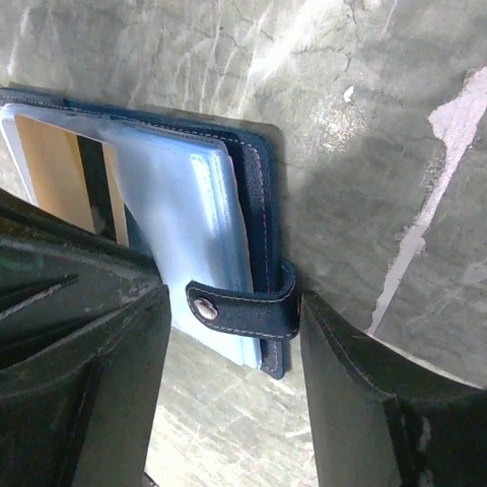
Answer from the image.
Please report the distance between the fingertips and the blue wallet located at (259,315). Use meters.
0.011
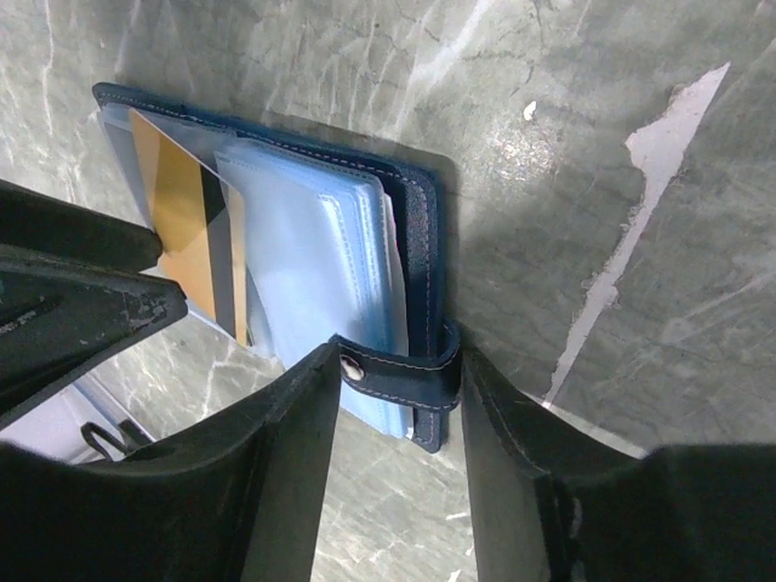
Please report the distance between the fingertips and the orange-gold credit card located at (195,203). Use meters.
0.091
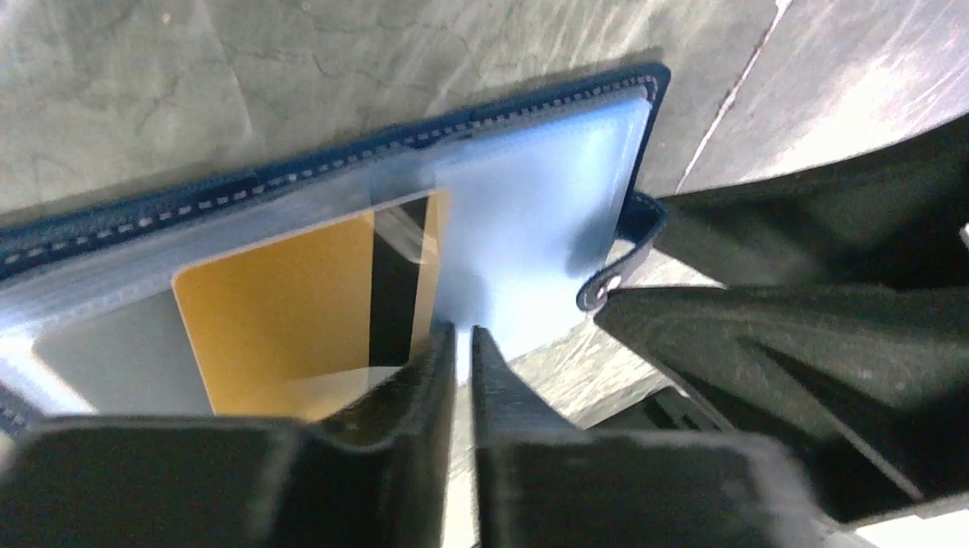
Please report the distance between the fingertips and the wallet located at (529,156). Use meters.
0.061
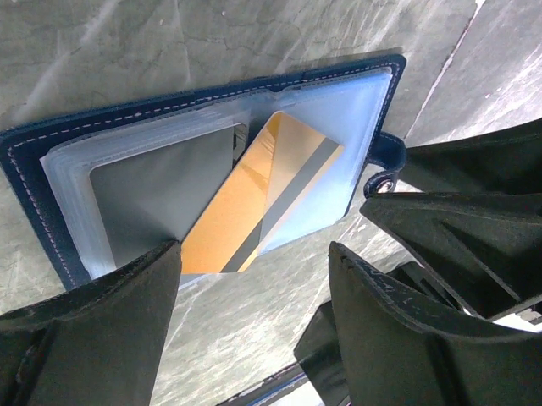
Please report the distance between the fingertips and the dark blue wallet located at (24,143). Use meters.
0.086
